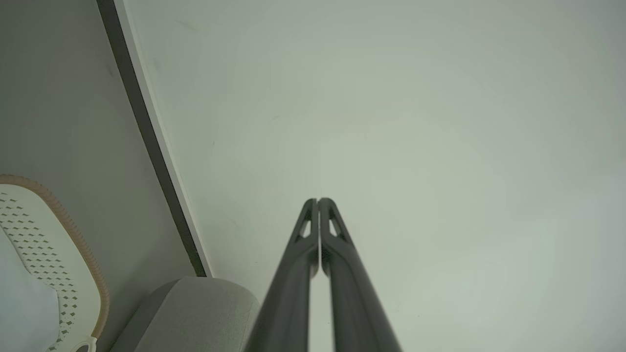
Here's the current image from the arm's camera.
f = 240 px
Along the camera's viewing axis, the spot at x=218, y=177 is 0.726 metres out.
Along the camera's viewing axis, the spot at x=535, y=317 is 1.034 metres out.
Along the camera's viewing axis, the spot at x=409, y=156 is 0.666 metres out.
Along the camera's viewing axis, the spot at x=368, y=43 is 0.526 metres out.
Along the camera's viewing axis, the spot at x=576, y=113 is 0.573 metres out.
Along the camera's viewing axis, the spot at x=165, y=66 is 0.564 metres out.
